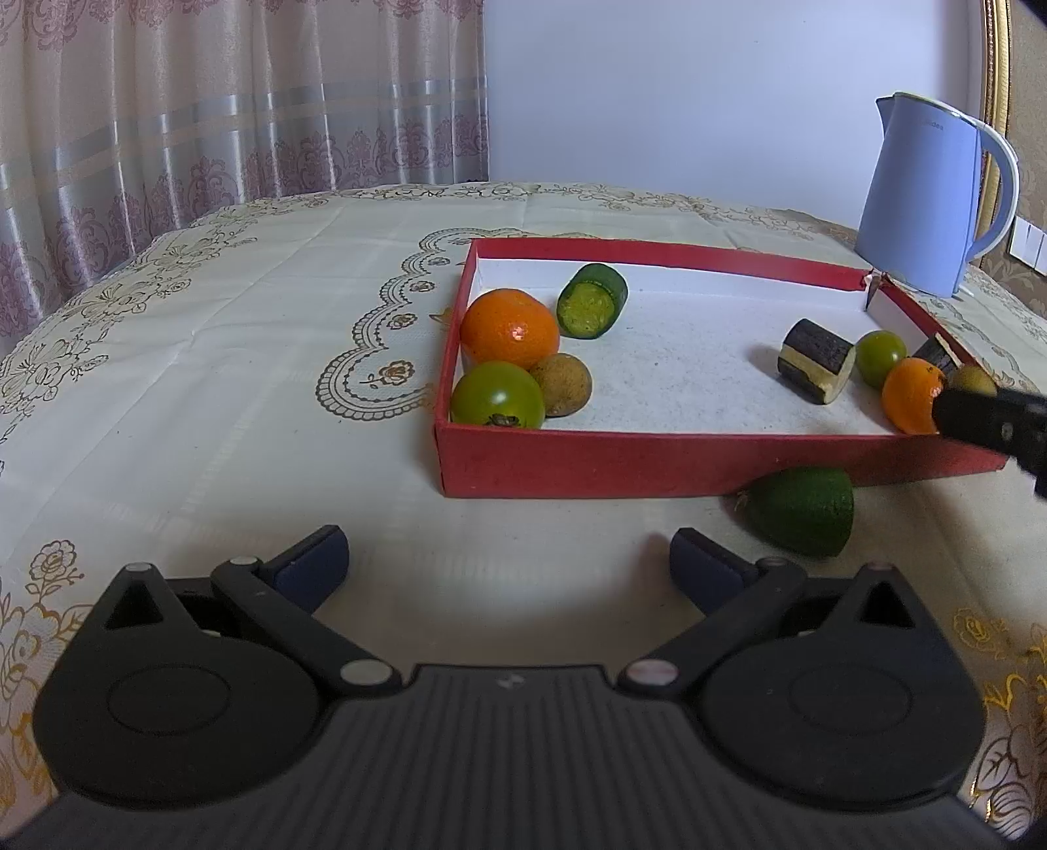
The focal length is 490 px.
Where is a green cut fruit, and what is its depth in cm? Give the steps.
Position in the image: (590, 302)
Edge pixels: (566, 285), (615, 320)
Span in the image = sqrt((615 - 566)**2 + (320 - 285)**2) = 60 px
Actual span ~ 3.1 cm
Depth = focal length * actual span / span in the image = 490 * 3.1 / 60 = 25.3 cm
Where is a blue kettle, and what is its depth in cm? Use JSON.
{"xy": [900, 225], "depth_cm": 39.0}
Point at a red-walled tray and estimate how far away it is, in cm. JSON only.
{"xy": [746, 296], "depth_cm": 30.5}
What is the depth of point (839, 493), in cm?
13.7
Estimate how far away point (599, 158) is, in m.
1.081
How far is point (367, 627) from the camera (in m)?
0.128
